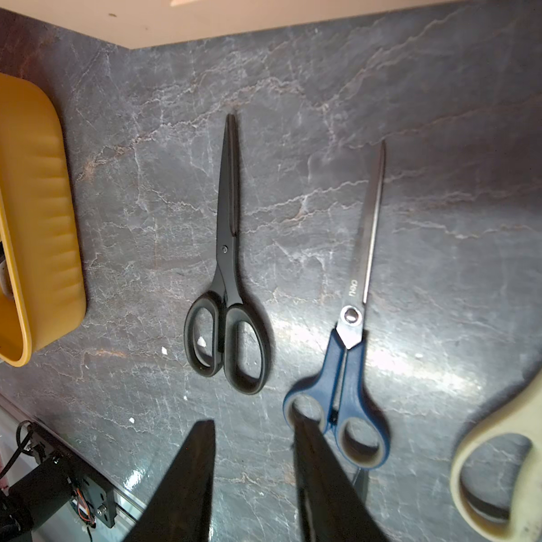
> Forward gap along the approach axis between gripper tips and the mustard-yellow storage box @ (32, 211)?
The mustard-yellow storage box @ (32, 211) is 17.6cm ahead.
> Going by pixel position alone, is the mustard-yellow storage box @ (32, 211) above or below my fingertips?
In the image, the mustard-yellow storage box @ (32, 211) is above the fingertips.
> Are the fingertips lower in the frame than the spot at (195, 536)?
No.
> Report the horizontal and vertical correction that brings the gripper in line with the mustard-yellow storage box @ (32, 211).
Approximately 17.8cm left and 1.5cm up.
